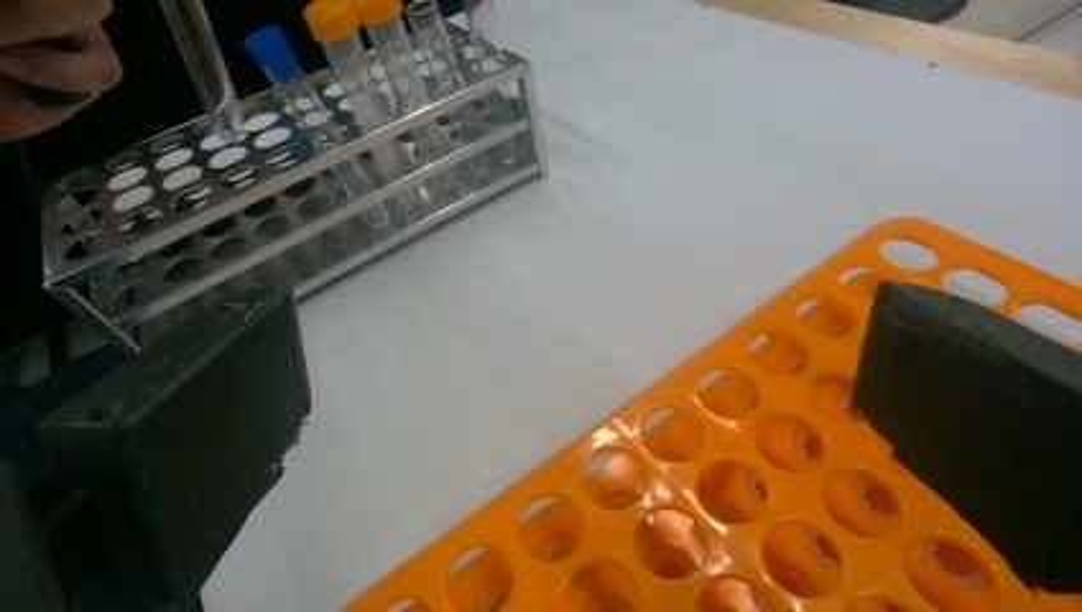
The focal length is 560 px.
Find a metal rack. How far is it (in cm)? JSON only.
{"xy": [205, 218], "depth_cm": 24.7}
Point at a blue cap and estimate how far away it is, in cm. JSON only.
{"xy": [269, 47], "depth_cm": 23.6}
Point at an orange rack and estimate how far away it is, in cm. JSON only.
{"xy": [731, 503], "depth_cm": 14.9}
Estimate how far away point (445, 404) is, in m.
0.241
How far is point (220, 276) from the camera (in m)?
0.267
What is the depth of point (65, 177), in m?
0.288
